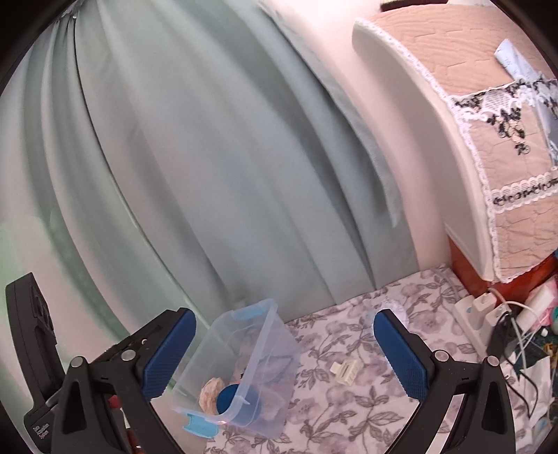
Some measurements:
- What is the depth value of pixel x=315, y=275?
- 52.3cm
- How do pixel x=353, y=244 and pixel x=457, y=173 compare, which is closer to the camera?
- Pixel x=457, y=173
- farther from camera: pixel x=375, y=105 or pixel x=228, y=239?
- Pixel x=228, y=239
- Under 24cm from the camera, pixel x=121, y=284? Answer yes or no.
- No
